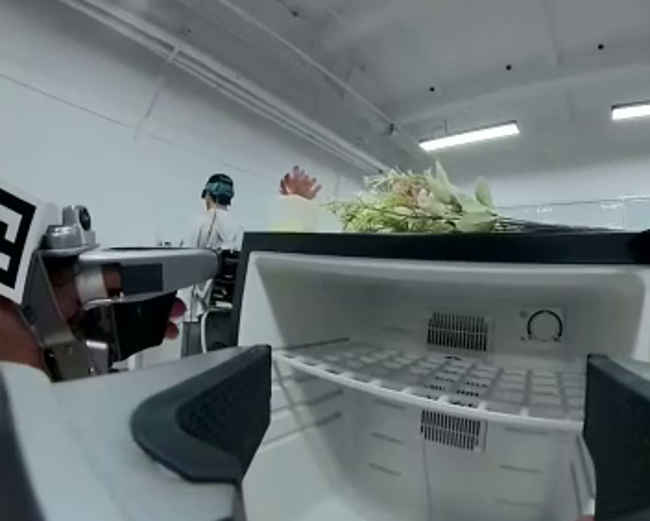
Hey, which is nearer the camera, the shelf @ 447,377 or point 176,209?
The shelf @ 447,377
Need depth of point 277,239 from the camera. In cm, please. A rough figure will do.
Approx. 31 centimeters
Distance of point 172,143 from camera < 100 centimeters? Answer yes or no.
No
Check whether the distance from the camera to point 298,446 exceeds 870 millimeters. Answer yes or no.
No
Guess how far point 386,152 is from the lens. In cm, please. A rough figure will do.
Approx. 423 centimeters
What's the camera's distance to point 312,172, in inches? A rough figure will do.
Approx. 154 inches
